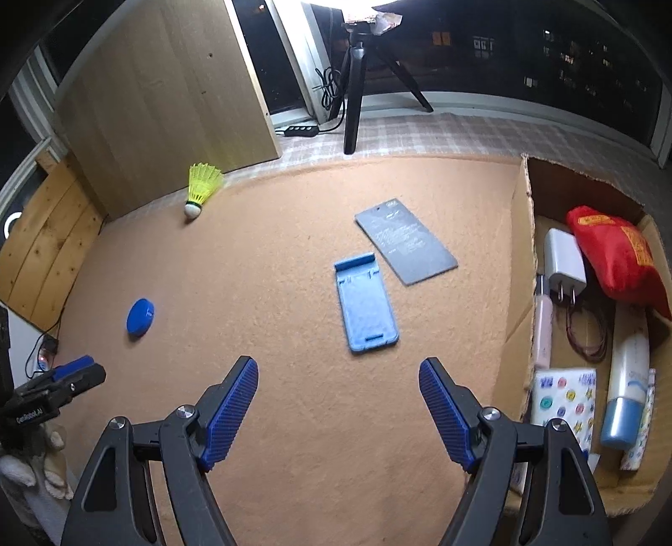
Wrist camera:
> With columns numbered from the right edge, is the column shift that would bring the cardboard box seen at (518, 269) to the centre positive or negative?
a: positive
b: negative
a
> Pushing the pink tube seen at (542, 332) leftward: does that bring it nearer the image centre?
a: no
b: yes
b
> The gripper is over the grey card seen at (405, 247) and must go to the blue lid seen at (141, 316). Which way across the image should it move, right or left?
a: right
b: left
b
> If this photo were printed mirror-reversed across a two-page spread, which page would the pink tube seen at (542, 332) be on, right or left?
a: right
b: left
b
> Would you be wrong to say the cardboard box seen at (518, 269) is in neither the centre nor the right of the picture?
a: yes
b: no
a
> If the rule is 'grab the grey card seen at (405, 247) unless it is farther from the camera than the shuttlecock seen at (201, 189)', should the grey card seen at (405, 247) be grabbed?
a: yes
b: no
a
